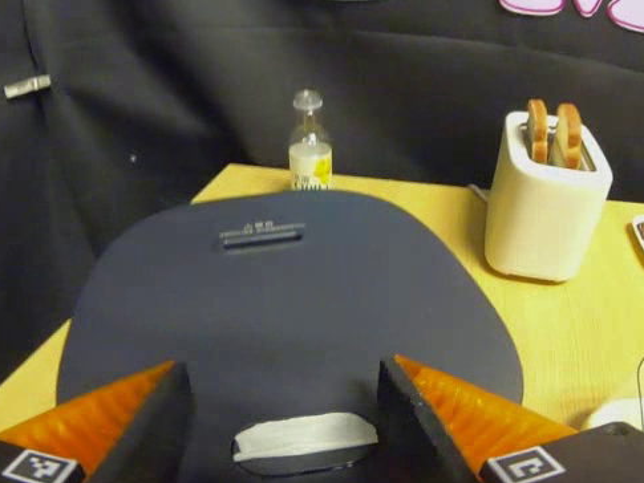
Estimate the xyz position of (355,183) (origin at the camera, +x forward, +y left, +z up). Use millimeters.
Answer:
(700, -56, 108)

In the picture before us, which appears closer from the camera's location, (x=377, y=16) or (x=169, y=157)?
(x=377, y=16)

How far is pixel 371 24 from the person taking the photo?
0.59 m

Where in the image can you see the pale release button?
[306, 435]

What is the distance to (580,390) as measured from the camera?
0.34 m

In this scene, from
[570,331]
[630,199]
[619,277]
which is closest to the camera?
[570,331]

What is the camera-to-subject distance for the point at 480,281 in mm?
489

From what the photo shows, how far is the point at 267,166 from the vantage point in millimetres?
778

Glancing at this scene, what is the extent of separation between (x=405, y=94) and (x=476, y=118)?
129mm

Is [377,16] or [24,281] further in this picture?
[24,281]

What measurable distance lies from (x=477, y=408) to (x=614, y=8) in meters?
0.74

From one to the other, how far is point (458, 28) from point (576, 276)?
1.493 ft

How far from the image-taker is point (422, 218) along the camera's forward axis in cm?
60.5

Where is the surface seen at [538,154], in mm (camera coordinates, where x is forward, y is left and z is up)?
(427, -248, 102)

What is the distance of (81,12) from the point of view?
2.015ft

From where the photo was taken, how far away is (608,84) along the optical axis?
556mm

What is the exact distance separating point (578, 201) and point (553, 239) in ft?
0.20

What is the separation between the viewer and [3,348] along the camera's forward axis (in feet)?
2.36
